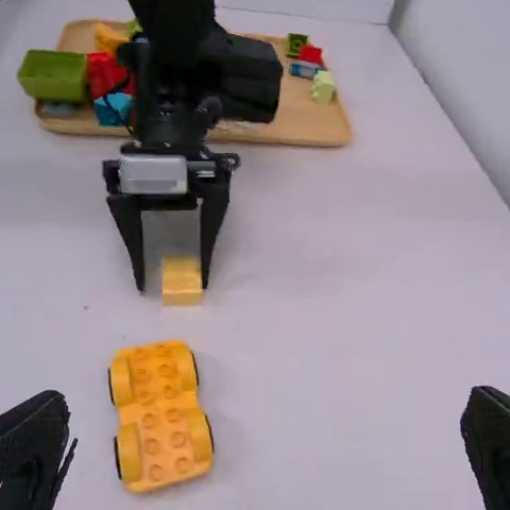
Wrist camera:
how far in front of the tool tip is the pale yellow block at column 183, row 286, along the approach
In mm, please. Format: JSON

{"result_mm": 228}

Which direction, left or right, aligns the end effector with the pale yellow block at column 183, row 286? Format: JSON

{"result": "left"}

